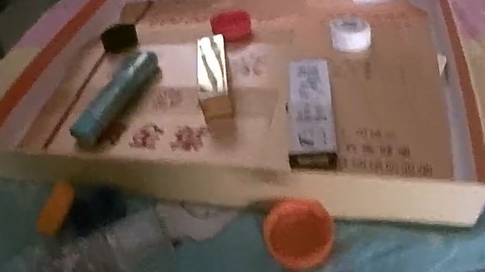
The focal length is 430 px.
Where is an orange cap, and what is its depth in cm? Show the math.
Position in the image: (296, 226)
Edges: (298, 199), (298, 270)
Apparent span = 270 - 199 = 71 px
Real span: about 3.2 cm
Distance from the camera = focal length * real span / apparent span = 430 * 3.2 / 71 = 19.4 cm
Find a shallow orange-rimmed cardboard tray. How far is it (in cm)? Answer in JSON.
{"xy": [411, 136], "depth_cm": 22.3}
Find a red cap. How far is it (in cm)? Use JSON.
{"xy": [235, 25], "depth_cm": 29.3}
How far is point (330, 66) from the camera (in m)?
0.265
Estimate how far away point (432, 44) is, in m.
0.271
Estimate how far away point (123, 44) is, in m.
0.314
